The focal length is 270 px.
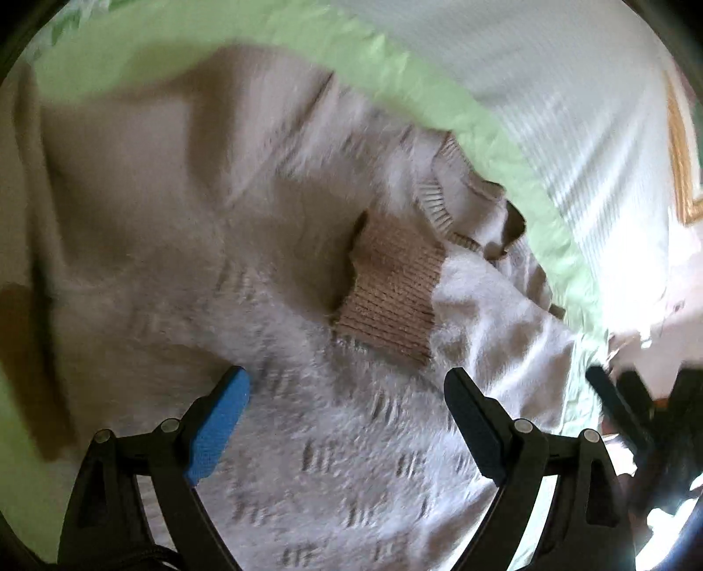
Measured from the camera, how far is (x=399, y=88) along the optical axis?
19.6 cm

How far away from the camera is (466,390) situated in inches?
3.56

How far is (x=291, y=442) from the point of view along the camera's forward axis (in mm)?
129

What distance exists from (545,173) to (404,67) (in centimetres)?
22.9

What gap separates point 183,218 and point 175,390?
0.083m

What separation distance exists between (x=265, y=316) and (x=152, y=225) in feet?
0.247

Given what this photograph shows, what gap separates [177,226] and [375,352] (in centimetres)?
13.0

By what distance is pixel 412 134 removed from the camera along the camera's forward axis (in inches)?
7.59

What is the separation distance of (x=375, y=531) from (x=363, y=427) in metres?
0.081

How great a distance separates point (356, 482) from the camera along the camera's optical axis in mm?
138

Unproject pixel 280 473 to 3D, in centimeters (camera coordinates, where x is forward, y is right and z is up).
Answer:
(12.1, -3.6, -9.4)

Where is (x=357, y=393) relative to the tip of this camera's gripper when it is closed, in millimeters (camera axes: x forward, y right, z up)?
(19, 6, -20)

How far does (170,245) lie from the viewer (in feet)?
0.362

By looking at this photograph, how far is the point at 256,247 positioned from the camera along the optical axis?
13.2 cm

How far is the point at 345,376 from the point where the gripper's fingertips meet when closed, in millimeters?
20

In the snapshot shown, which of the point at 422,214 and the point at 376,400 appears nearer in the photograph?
the point at 376,400

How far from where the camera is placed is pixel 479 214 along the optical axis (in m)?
0.235

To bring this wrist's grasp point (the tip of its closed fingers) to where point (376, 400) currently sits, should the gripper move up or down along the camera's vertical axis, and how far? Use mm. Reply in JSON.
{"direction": "down", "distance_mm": 26}

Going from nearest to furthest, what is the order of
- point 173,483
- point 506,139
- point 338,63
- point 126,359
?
point 173,483, point 126,359, point 338,63, point 506,139

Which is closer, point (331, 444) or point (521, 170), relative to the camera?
point (331, 444)

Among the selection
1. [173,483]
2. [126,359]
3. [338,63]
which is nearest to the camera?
[173,483]

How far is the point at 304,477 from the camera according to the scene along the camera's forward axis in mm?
127

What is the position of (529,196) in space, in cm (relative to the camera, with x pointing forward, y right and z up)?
(27.8, 23.6, 13.3)

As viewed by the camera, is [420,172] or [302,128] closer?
[302,128]

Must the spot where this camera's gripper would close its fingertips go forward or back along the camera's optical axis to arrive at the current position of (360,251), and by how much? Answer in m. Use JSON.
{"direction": "forward", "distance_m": 0.027}

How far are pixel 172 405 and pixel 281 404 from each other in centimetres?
5.7

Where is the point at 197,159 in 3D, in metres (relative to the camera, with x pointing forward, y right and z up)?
(0.115, -0.079, 0.073)
